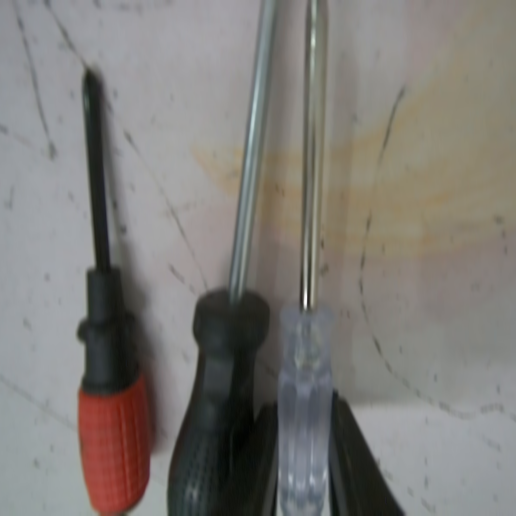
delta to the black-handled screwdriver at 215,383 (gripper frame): Left by 23 mm; up by 24 mm; back by 8 mm
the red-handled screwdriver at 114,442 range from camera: 85 mm
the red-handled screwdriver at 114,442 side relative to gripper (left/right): Left
